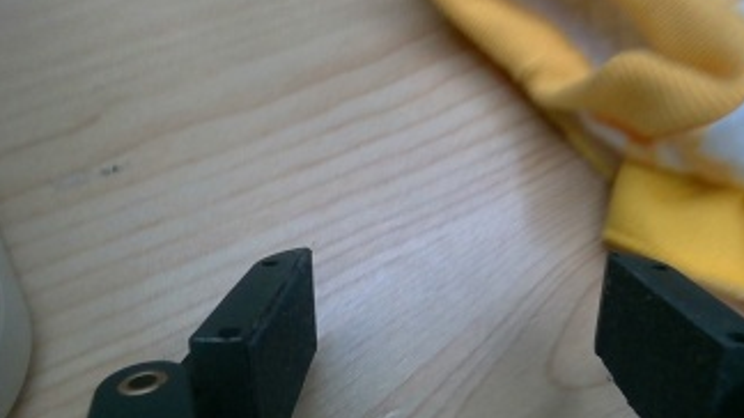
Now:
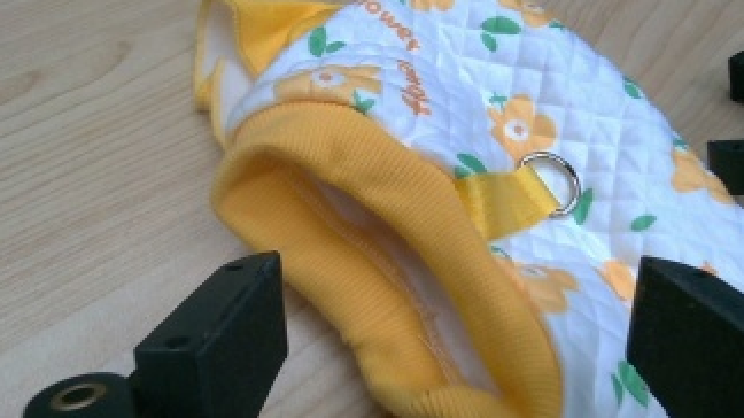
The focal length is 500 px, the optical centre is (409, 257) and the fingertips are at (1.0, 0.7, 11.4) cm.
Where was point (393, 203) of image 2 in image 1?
out of view
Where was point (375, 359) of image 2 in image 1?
[547, 81]
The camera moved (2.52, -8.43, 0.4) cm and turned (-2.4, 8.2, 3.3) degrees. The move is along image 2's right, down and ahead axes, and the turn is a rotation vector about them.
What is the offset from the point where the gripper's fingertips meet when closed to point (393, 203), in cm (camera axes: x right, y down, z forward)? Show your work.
Match in image 1: out of view, so can't triangulate
Depth ≈ 12.5 cm
Right of the camera = (x - centre x) * depth / focal length = (393 - 409) * 12.5 / 500 = -0.4 cm
Down from the camera = (y - centre y) * depth / focal length = (203 - 257) * 12.5 / 500 = -1.4 cm
From the fingertips = (right, down, depth) - fingertips = (-0.4, -1.4, 12.5) - (1.0, 0.7, 11.4) = (-1.4, -2.1, 1.1) cm
Between the fingers? no
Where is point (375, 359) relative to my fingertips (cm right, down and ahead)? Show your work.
Match in image 1: (547, 81)
Lens distortion: small
Without the rotation = (547, 81) rotated by (2.4, -8.2, -3.3) degrees = (463, 57)
Shift in y = 57 - 359 = -302 px
Pixels from centre = 57 - 257 = -200 px
Depth = (focal length * move down - pixels from centre * move ahead) / shift = (500 * (-8.43) - (-200) * 0.4) / (-302) = (-4215 - (-80)) / (-302) = -4135 / (-302) = 13.7 cm
Right of the camera = (x - centre x) * depth / focal length = (375 - 409) * 13.7 / 500 = -0.9 cm
Down from the camera = (y - centre y) * depth / focal length = (359 - 257) * 13.7 / 500 = 2.8 cm
From the fingertips = (right, down, depth) - fingertips = (-0.9, 2.8, 13.7) - (1.0, 0.7, 11.4) = (-1.9, 2.1, 2.3) cm
Between the fingers? no
